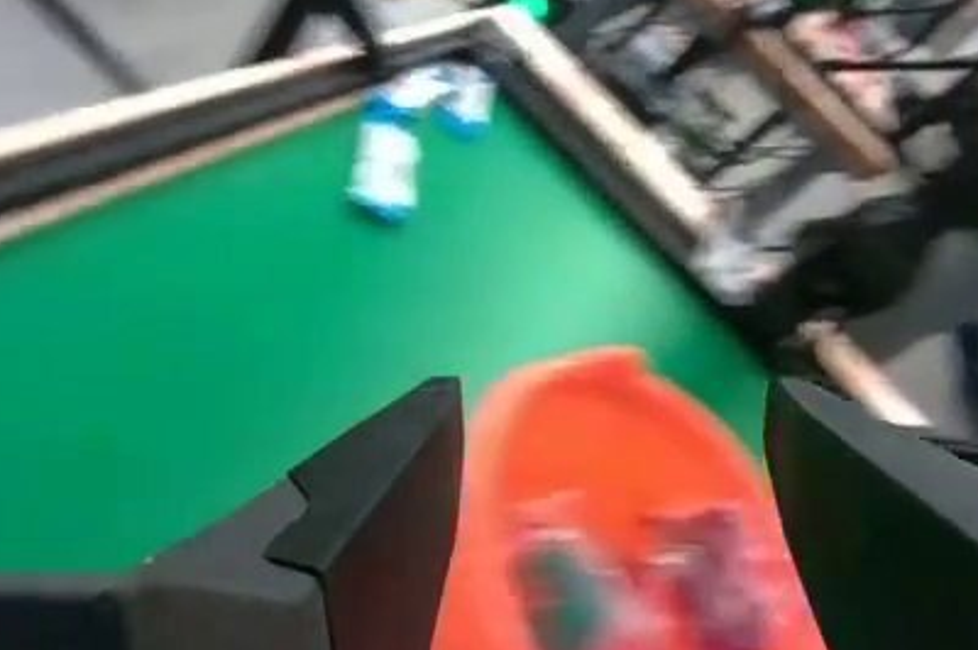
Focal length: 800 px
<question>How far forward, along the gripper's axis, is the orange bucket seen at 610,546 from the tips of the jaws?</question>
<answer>7.5 in</answer>
